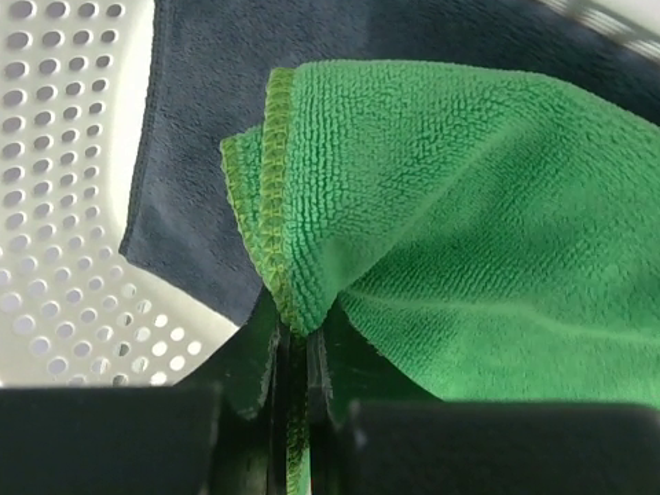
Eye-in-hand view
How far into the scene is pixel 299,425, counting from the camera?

4.0 in

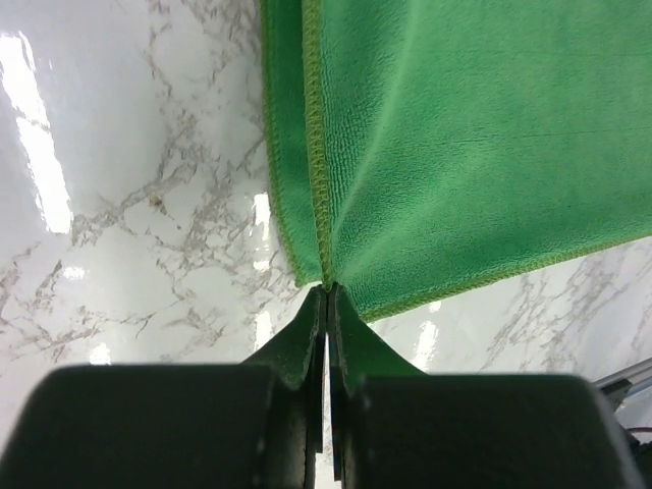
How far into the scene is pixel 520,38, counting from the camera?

7.3 in

